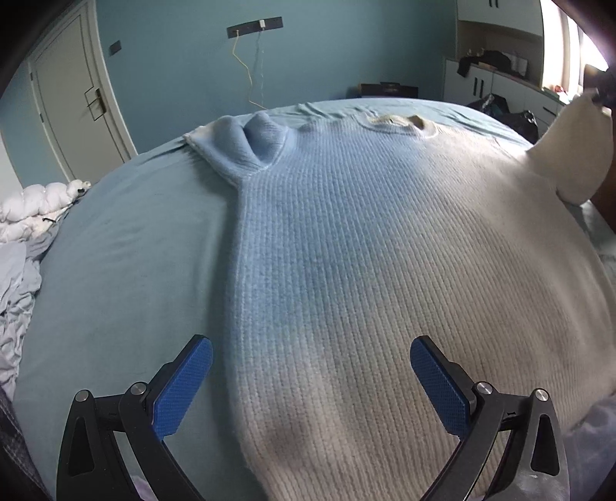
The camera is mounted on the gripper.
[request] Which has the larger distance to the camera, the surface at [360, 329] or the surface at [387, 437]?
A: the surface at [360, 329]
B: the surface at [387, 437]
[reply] A
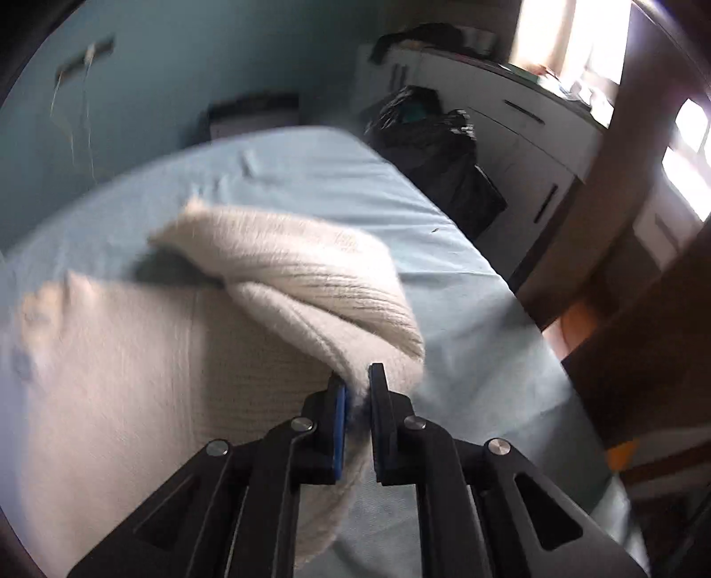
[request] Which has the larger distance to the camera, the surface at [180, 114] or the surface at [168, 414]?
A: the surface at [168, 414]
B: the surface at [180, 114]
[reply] B
